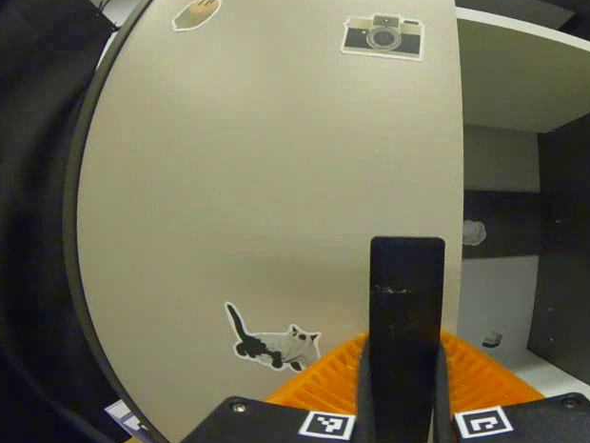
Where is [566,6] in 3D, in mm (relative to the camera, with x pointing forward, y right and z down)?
(174, 323, -324)

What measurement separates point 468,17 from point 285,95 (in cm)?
14.2

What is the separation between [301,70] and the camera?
15.1 centimetres

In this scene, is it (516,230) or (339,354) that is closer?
(339,354)

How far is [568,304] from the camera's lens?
11.77 inches

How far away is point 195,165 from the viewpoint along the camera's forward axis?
161mm

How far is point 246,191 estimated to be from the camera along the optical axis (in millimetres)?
156

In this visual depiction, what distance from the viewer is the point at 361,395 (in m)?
0.086

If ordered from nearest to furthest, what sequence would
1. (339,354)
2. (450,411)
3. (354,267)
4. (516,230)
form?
(450,411), (339,354), (354,267), (516,230)

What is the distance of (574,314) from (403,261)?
0.409 m

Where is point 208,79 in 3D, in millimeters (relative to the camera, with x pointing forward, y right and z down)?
(160, -58, -90)

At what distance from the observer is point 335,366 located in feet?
0.363

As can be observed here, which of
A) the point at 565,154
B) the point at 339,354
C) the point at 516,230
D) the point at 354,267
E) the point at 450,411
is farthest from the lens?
the point at 516,230

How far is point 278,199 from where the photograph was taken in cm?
15.3

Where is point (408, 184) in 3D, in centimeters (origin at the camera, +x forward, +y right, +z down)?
(14.1, 5.6, -2.1)

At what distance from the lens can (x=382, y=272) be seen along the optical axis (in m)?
0.110

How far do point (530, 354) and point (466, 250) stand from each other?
261 mm

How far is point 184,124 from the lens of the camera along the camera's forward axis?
16.2 cm

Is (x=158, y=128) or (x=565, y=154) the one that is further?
(x=565, y=154)

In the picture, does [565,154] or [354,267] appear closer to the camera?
[354,267]

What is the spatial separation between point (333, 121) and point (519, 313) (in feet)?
1.827

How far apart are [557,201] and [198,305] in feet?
1.619
